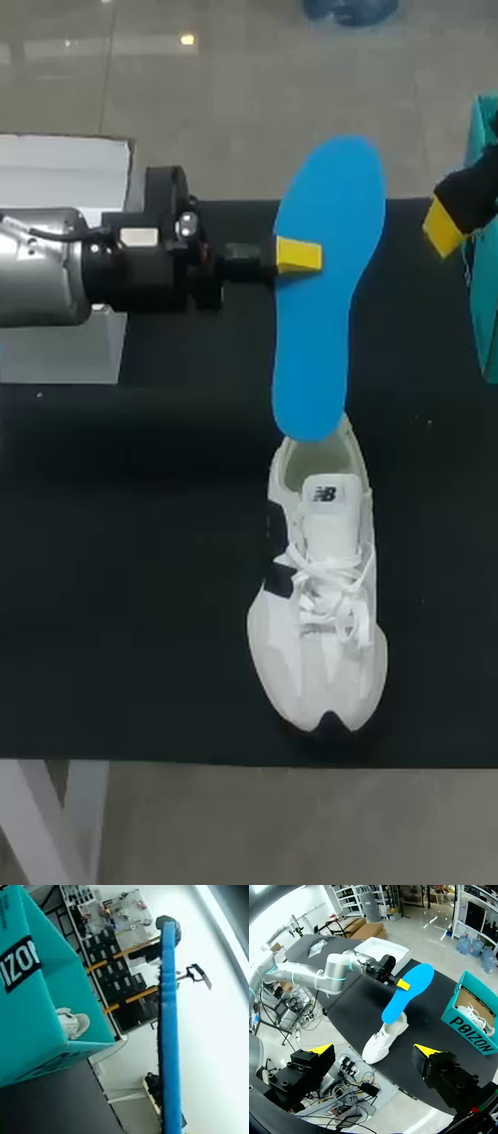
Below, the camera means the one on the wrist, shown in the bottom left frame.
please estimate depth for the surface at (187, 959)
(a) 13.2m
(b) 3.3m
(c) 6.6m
b

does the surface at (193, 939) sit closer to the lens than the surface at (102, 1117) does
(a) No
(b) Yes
a

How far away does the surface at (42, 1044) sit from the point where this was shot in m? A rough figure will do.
0.3m

